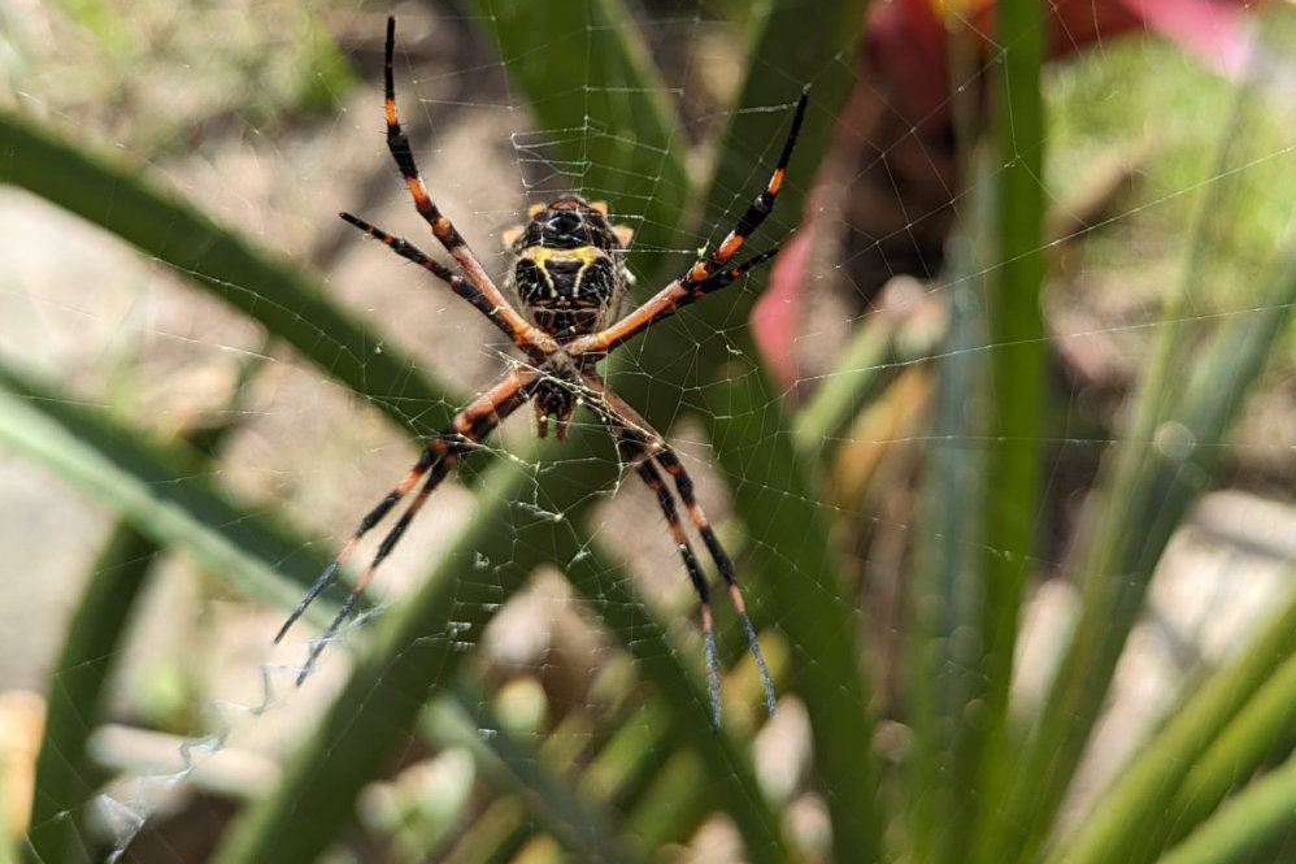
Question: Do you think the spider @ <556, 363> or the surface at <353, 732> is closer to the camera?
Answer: surface at <353, 732>

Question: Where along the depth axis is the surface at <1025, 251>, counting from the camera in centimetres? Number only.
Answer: 11.3

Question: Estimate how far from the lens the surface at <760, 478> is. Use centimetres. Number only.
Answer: 11.2

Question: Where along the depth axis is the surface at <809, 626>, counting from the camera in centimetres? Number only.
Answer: 11.7

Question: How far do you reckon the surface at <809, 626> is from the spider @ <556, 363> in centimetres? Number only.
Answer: 3.6

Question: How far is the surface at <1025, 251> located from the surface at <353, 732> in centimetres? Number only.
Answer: 4.9

